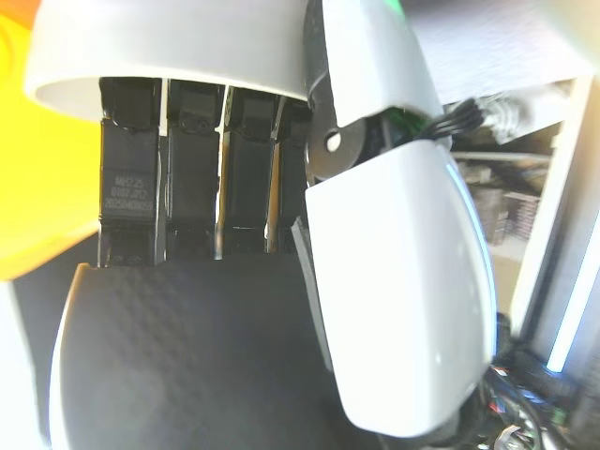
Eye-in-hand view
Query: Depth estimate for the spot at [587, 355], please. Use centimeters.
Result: 32.3 centimeters.
